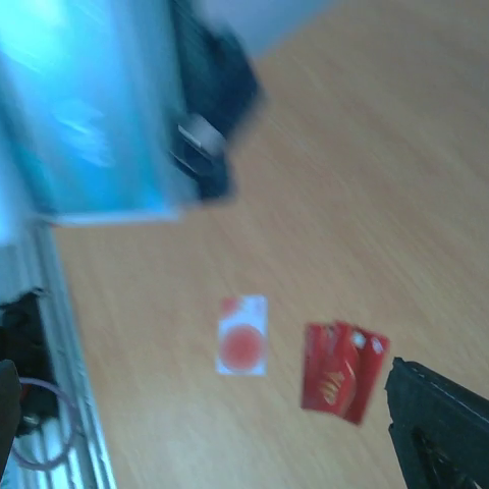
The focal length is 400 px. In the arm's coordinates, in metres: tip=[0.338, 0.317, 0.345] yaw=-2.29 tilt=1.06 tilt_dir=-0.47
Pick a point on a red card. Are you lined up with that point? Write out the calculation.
Red card: pixel (343, 354)
Spot straight below the gripper: (353, 459)
Offset right in the picture ≈ 0.007 m (as if seen from straight overhead; perspective puts the point's pixel left of the landing spot)
Offset up in the picture ≈ 0.092 m
Picture right, in the arm's axes = (cos(yaw), sin(yaw)) = (cos(-2.29), sin(-2.29)) = (-0.659, -0.752)
Picture up, in the arm's axes = (-sin(yaw), cos(yaw)) = (0.752, -0.659)
Move = offset right × picture right + offset up × picture up = 0.007 × (-0.659, -0.752) + 0.092 × (0.752, -0.659) = (0.065, -0.066) m
Target = tip + move = (0.338, 0.317) + (0.065, -0.066) = (0.403, 0.251) m
Length of the move = √(0.065² + (-0.066)²) = 0.093 m
Lined up (within 0.02 m)? 0.093 ≥ 0.02, so no
